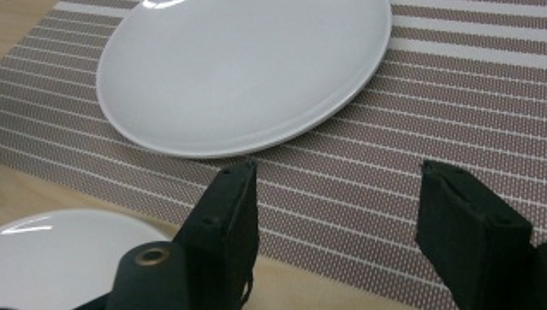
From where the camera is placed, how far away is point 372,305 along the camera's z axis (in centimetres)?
15.9

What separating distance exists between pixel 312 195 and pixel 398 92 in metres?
0.083

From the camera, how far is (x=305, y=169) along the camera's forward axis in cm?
20.5

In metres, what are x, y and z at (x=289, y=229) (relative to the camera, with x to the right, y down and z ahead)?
(0.009, 0.038, 0.189)

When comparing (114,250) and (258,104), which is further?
(258,104)

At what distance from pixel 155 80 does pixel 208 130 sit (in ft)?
0.231

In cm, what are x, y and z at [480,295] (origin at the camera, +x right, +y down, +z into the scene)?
(4.0, 2.7, 6.8)

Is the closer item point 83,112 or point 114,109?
point 114,109

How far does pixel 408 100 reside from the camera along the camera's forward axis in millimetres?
213

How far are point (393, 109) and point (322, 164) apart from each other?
0.054 metres

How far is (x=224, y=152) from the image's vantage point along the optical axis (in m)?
0.201

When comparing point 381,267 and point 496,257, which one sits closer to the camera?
point 496,257

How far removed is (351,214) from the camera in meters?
0.184

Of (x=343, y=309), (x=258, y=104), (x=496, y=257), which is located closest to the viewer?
(x=496, y=257)

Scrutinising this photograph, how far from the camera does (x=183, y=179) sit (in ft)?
0.730

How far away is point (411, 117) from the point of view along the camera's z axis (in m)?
0.206

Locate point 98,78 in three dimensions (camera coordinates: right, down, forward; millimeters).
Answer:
(-116, -51, 262)

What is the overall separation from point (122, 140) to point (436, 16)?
22.4 cm

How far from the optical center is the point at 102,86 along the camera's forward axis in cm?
25.6

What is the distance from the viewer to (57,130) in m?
0.274

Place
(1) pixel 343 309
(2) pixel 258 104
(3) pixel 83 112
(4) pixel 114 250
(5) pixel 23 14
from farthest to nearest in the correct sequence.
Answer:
(5) pixel 23 14, (3) pixel 83 112, (2) pixel 258 104, (4) pixel 114 250, (1) pixel 343 309

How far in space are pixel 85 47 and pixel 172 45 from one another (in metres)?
0.087

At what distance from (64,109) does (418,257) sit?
0.261 metres
